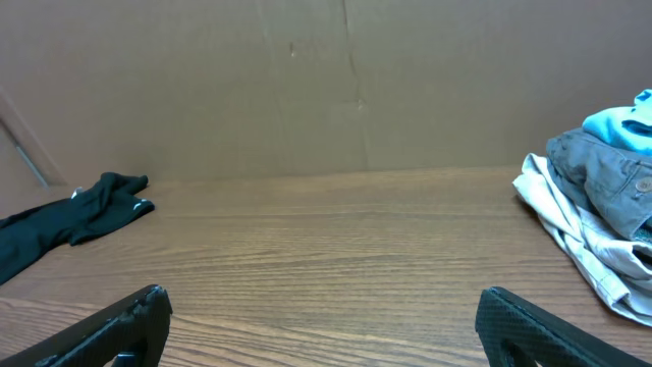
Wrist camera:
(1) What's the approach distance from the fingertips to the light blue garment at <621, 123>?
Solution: 10.8 inches
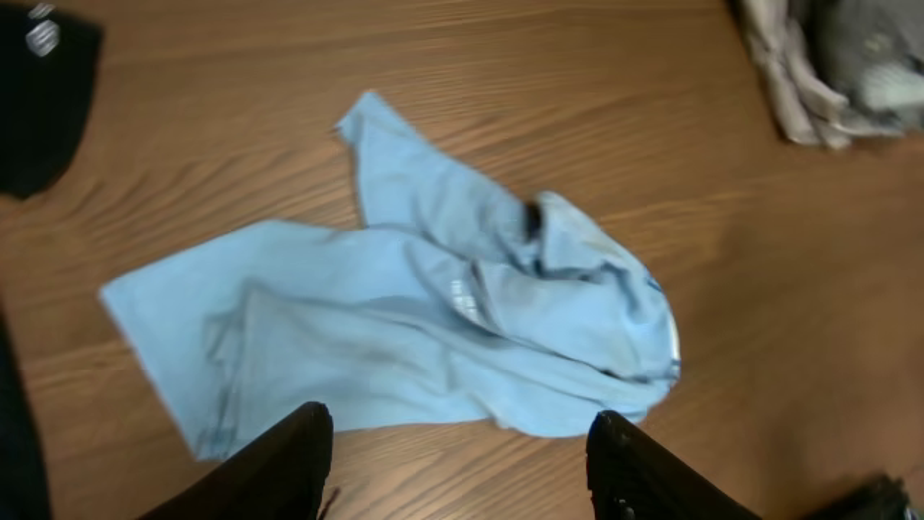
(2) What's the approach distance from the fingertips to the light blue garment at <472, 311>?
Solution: 10.1 inches
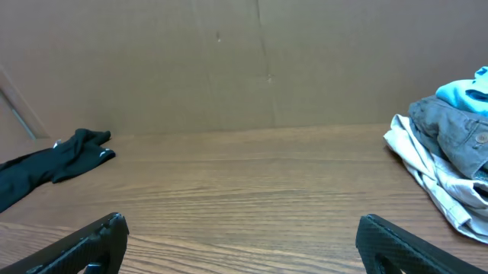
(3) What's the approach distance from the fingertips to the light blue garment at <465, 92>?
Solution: 10.8 inches
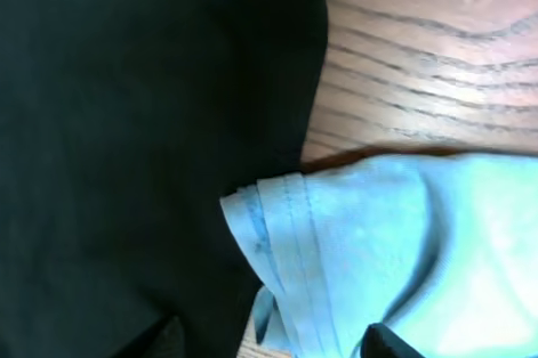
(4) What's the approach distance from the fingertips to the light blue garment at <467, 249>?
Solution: 1.8 inches
